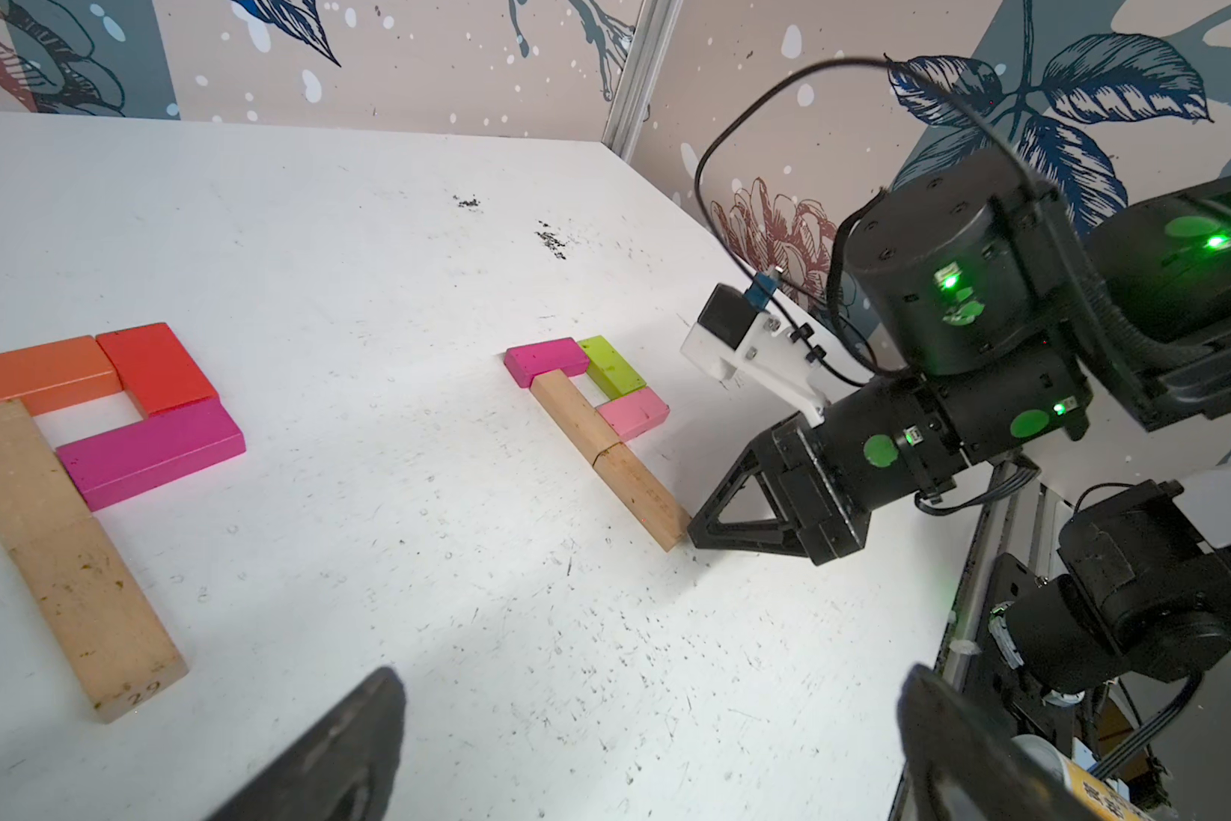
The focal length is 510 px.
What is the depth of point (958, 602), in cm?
41.7
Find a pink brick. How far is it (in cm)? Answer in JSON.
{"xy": [633, 414], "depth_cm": 38.7}
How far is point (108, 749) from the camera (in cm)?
18.0
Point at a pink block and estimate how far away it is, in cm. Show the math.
Location: (129, 460)
Opposite edges: (141, 421), (164, 483)
Span in pixels = √((164 − 141)² + (483 − 421)²) = 66 px
Actual span ≈ 3.1 cm
Distance from the camera = focal length × actual span ÷ span in pixels = 510 × 3.1 ÷ 66 = 24.0 cm
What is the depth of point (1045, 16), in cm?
47.1
